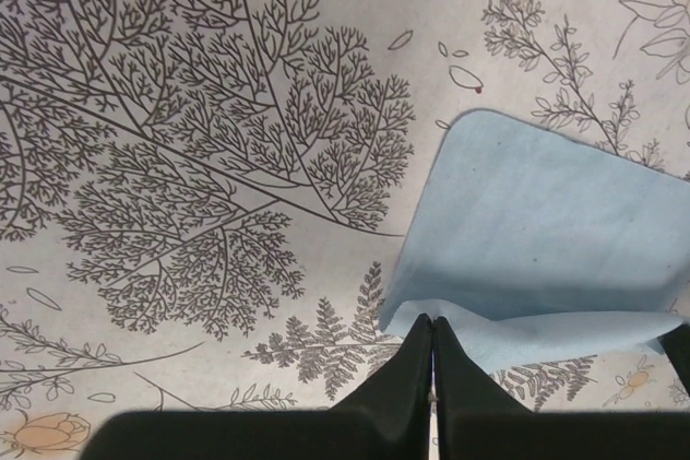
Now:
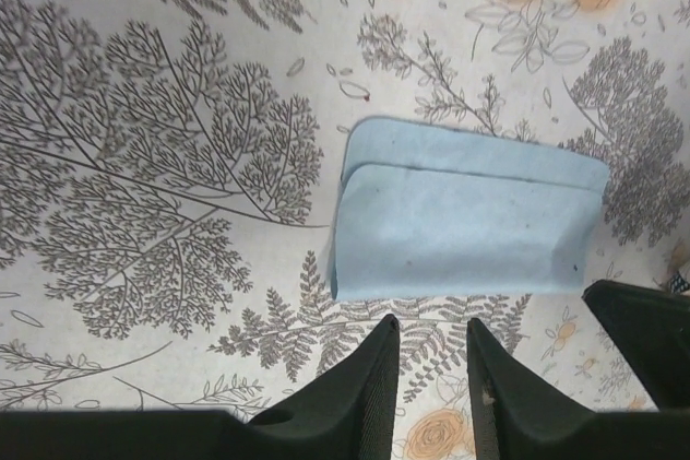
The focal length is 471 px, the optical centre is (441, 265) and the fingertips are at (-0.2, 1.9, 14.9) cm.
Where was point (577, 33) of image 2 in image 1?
out of view
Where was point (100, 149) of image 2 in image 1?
[150, 112]
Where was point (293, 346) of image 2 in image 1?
[337, 363]
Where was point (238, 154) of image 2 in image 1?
[313, 139]
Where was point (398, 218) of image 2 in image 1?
[485, 233]
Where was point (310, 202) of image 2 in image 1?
[387, 206]
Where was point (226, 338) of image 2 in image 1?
[265, 345]
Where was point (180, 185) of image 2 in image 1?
[239, 167]
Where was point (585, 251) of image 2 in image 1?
[682, 298]
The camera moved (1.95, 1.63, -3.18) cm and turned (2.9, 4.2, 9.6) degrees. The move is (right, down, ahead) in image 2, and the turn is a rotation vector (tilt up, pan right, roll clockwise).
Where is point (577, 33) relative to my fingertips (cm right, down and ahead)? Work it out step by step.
In image 1: out of view, so can't triangulate
Depth by eye ≈ 19.7 cm
Right of the camera = (x - centre x) · depth / focal length = (577 - 441) · 19.7 / 471 = 5.7 cm
Down from the camera = (y - centre y) · depth / focal length = (33 - 265) · 19.7 / 471 = -9.7 cm
From the fingertips = (right, down, depth) - fingertips = (5.7, -9.7, 19.7) - (-0.2, 1.9, 14.9) = (5.9, -11.6, 4.8) cm
Between the fingers? no
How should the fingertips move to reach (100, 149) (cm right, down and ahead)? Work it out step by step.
In image 1: (150, 112)
Lens distortion: small
Corrected for the turn = (150, 112) rotated by (-2.9, -4.2, -9.6) degrees = (83, 186)
Disparity in y = 186 - 149 = 37 px
Pixels from centre = 186 - 265 = -79 px
Depth = (focal length · move down - pixels from centre · move ahead) / disparity = (471 · 1.63 - (-79) · (-3.18)) / 37 = (767.73 - 251.22) / 37 = 516.51 / 37 = 14.0 cm
Right of the camera ≈ -10.3 cm
Down from the camera ≈ -3.5 cm
From the fingertips = (right, down, depth) - fingertips = (-10.3, -3.5, 14.0) - (-0.2, 1.9, 14.9) = (-10.1, -5.4, -0.9) cm
Between the fingers? no
